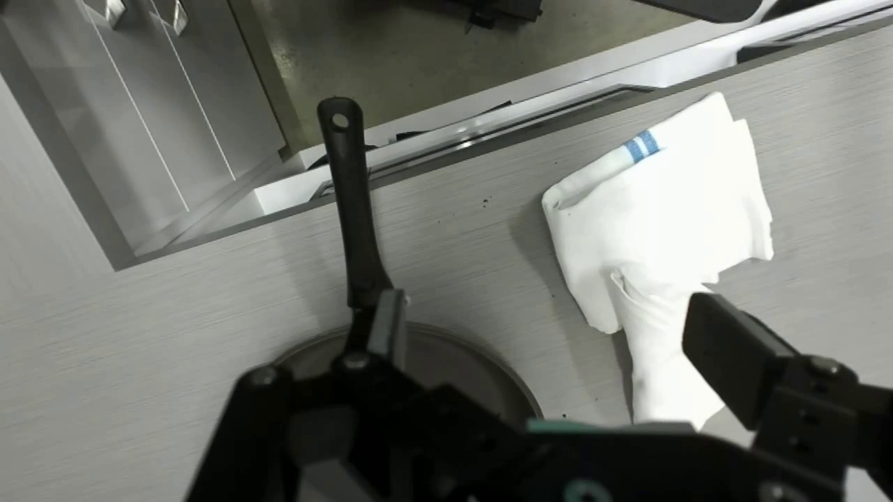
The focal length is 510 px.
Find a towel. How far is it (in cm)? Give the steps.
Location: (658, 217)
Endpoints: (587, 320), (770, 228)
Size in the image = √((770 - 587)² + (320 - 228)²) = 205 px
True size ≈ 18.3 cm
Depth = focal length · true size / size in the image = 510 · 18.3 / 205 = 45.5 cm
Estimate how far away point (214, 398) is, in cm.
53.7
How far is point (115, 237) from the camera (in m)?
0.49
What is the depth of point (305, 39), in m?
1.31
